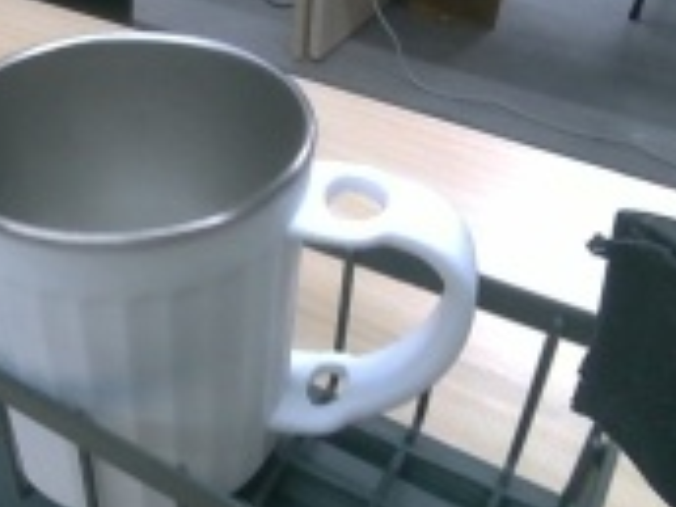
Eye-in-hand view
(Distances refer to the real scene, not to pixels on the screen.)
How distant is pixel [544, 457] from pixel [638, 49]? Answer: approx 1882 millimeters
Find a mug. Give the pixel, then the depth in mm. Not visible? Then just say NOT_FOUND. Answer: [131, 253], 154 millimeters
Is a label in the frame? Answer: no
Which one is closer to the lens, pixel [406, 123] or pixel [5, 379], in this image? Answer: Pixel [5, 379], I think.
